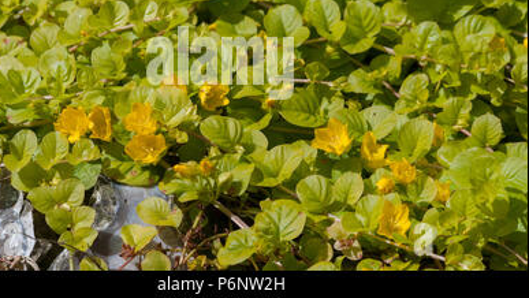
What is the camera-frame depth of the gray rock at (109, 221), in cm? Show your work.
Edges: (49, 269), (170, 196)
Real size across the view: about 7.3 cm
Size in the image = sqrt((170 - 49)^2 + (269 - 196)^2) = 141 px
Focal length: about 1970 px
Distance from the camera = focal length * real size / size in the image = 1970 * 7.3 / 141 = 102.0 cm
